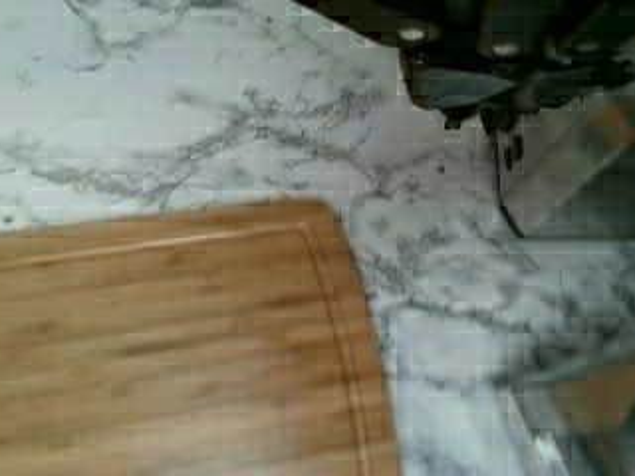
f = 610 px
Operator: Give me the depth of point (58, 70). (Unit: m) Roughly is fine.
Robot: 0.45 m
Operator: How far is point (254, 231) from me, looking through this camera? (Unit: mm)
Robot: 404 mm
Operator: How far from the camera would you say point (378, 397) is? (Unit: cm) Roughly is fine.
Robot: 38 cm
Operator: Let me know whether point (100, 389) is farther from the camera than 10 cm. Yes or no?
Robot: yes
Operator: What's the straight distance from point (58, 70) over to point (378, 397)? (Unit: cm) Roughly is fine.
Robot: 32 cm
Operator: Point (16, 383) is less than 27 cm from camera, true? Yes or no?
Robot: no
